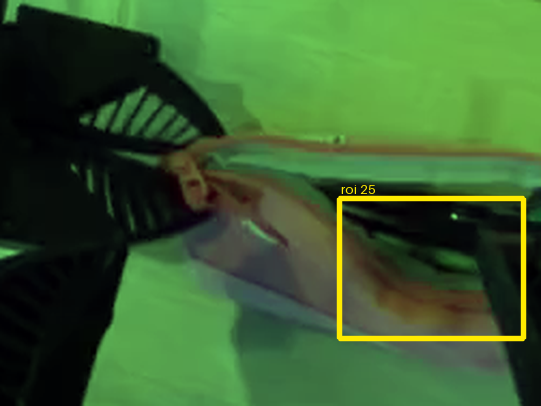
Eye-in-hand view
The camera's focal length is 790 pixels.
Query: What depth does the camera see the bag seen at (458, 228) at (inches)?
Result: About 12.7 inches.
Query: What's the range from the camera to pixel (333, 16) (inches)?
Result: About 15.3 inches.
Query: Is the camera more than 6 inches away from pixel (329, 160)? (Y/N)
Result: Y.
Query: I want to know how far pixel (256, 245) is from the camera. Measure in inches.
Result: About 13.0 inches.
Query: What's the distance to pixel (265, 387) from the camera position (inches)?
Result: About 14.9 inches.
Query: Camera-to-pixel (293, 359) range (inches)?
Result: About 14.9 inches.
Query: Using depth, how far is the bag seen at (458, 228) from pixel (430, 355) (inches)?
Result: About 2.2 inches.
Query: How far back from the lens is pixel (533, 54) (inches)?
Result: About 14.4 inches.
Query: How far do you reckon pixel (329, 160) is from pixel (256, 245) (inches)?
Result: About 2.3 inches.
